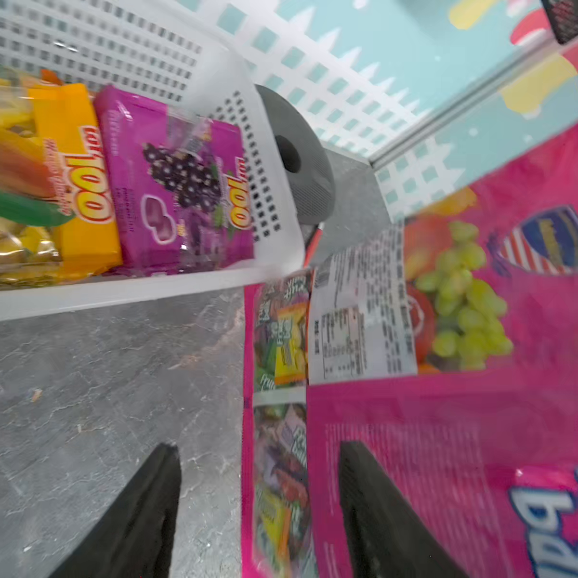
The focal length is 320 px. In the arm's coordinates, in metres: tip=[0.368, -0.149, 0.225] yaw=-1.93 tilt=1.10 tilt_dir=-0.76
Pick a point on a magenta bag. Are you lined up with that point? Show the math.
Magenta bag: pixel (546, 283)
Spot straight below the gripper: (84, 464)
Offset right in the picture ≈ 0.097 m
Offset up in the picture ≈ 0.060 m
Picture right, in the arm's axes = (cos(yaw), sin(yaw)) = (cos(-1.93), sin(-1.93)) = (-0.352, -0.936)
Picture up, in the arm's axes = (-sin(yaw), cos(yaw)) = (0.936, -0.352)
Move = offset right × picture right + offset up × picture up = 0.097 × (-0.352, -0.936) + 0.060 × (0.936, -0.352) = (0.022, -0.112) m
Target = tip + move = (0.368, -0.149) + (0.022, -0.112) = (0.390, -0.261) m
Length of the move = √(0.022² + (-0.112)²) = 0.114 m
Lined up (within 0.02 m)? 0.114 ≥ 0.02, so no
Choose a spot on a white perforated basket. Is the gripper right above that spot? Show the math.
White perforated basket: pixel (136, 45)
Spot straight below the gripper: (84, 464)
Offset right in the picture ≈ -0.051 m (as if seen from straight overhead; perspective puts the point's pixel right of the landing spot)
Offset up in the picture ≈ 0.343 m
Picture right, in the arm's axes = (cos(yaw), sin(yaw)) = (cos(-1.93), sin(-1.93)) = (-0.352, -0.936)
Picture up, in the arm's axes = (-sin(yaw), cos(yaw)) = (0.936, -0.352)
Move = offset right × picture right + offset up × picture up = -0.051 × (-0.352, -0.936) + 0.343 × (0.936, -0.352) = (0.339, -0.073) m
Target = tip + move = (0.368, -0.149) + (0.339, -0.073) = (0.707, -0.222) m
Length of the move = √(0.339² + (-0.073)²) = 0.347 m
Lined up (within 0.02 m)? 0.347 ≥ 0.02, so no
